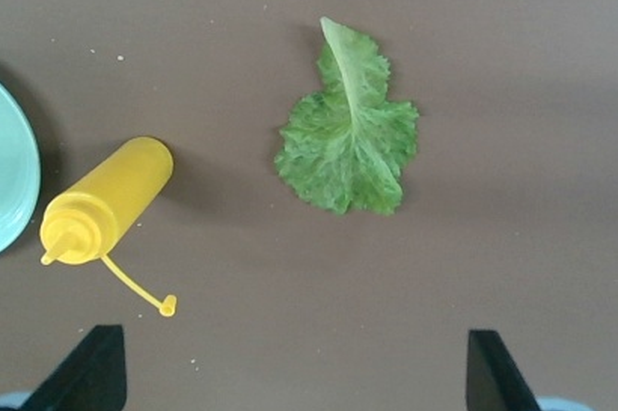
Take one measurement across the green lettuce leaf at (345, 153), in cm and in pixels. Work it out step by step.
Actual size ≈ 13.8 cm
Opposite edges: (325, 208), (381, 56)
Size in the image = √((381 − 325)² + (208 − 56)²) = 162 px
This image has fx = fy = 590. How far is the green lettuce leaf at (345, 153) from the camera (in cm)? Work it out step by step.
Depth = focal length × actual size / size in the image = 590 × 13.8 / 162 = 50.3 cm
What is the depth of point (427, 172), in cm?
50.5
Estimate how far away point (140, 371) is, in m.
0.562
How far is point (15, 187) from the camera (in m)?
0.494
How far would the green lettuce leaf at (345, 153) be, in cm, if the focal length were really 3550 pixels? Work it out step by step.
Depth = focal length × actual size / size in the image = 3550 × 13.8 / 162 = 302.4 cm
